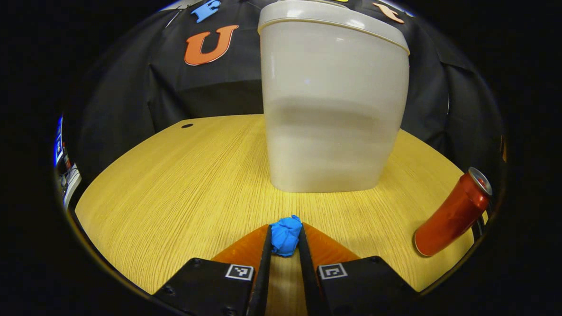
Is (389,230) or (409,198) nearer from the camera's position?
(389,230)

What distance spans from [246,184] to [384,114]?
21.4 cm

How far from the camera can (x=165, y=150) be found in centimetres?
33.3

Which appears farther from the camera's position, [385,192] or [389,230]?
[385,192]

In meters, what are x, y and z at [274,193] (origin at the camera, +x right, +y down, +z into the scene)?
(-0.009, 0.056, 0.205)

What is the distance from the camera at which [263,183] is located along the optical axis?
0.224 meters

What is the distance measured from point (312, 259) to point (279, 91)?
16.3 cm

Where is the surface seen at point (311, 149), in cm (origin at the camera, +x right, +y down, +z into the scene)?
(3.4, -1.0, 16.8)

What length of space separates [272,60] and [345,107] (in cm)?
9.1

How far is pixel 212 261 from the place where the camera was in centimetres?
6.4

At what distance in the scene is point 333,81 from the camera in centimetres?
12.2

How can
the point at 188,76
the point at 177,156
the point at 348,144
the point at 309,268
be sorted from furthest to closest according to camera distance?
1. the point at 188,76
2. the point at 177,156
3. the point at 348,144
4. the point at 309,268

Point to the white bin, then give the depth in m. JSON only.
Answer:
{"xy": [333, 100], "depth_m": 0.134}

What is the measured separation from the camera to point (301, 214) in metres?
0.169

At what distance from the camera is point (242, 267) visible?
0.204 ft

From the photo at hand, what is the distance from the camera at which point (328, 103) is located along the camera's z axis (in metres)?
0.136

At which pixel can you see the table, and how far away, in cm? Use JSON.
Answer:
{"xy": [175, 190], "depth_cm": 19.8}

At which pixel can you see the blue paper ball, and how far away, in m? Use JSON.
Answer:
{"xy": [285, 234], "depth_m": 0.123}

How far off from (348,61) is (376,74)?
0.111ft

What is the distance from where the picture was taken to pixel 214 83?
0.574 m
